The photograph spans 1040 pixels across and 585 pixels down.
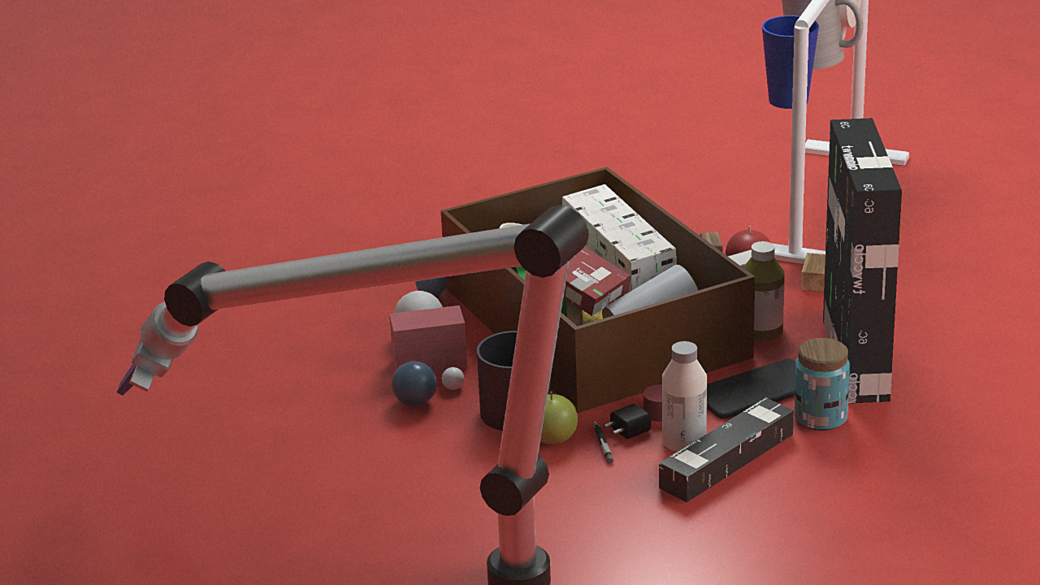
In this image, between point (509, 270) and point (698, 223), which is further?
point (698, 223)

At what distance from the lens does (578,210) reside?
9.303 ft

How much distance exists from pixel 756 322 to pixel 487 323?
35.9 centimetres

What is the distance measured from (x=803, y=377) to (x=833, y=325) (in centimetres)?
19.1

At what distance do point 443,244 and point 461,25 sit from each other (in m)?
1.699

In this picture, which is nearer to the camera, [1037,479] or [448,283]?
[1037,479]

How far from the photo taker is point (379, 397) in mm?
2663

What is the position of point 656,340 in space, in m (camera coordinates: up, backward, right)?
(-0.060, -2.623, 0.171)

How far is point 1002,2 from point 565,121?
0.911 meters

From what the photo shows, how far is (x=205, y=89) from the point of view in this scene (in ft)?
11.663

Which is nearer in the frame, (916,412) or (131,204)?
(916,412)

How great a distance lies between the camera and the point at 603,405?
8.617ft

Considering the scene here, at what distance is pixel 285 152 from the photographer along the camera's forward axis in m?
3.322

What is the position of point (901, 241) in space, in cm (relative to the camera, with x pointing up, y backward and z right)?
(7.2, -297.8, 54.2)

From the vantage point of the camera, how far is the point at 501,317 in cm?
275.5

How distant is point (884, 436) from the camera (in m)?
2.539

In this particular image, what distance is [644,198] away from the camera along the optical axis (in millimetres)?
2861

